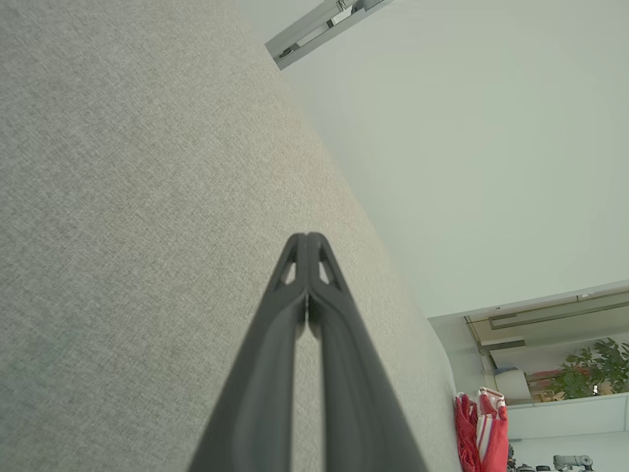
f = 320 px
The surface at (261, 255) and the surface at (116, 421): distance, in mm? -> About 131mm, straight-line.
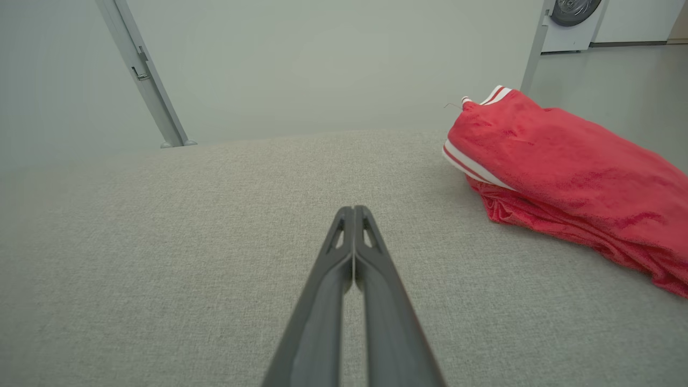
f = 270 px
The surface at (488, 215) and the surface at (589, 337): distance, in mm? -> About 111mm, straight-line.
